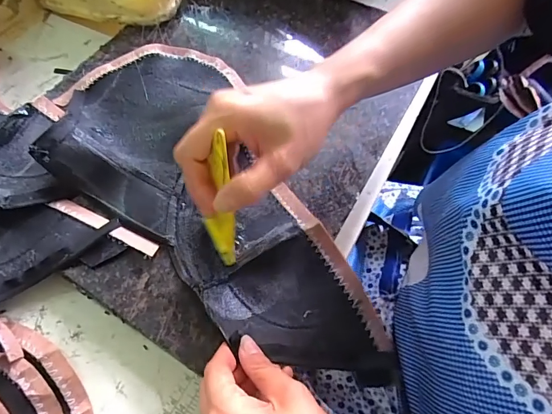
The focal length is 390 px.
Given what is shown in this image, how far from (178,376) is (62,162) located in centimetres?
21.4

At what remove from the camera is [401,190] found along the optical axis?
538mm

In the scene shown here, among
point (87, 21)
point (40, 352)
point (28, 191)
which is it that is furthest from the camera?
point (87, 21)

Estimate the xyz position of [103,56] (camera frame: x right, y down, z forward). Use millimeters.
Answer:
(-209, -182, 442)

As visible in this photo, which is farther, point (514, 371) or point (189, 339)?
point (189, 339)

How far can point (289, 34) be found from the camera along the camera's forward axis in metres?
0.494

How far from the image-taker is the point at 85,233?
1.081ft

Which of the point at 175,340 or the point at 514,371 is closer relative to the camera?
the point at 514,371

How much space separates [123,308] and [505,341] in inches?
10.30

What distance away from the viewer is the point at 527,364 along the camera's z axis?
8.23 inches

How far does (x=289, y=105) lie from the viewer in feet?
0.896

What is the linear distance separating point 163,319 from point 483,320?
8.75 inches

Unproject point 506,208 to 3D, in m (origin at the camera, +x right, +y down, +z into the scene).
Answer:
(0.115, 0.001, 0.217)

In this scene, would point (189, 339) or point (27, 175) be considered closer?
point (189, 339)

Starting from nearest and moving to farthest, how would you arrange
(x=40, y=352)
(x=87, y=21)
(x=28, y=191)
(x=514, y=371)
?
(x=514, y=371) → (x=40, y=352) → (x=28, y=191) → (x=87, y=21)

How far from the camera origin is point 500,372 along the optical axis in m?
0.218

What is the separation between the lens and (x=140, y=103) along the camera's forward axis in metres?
0.413

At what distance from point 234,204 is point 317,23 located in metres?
0.340

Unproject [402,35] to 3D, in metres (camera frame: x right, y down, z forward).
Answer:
(0.091, -0.127, 0.303)

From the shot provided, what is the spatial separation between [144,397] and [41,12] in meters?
0.534

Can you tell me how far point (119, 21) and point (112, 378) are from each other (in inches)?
16.45

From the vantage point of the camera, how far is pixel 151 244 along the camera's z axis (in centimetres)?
34.0

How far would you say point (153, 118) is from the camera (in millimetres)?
398
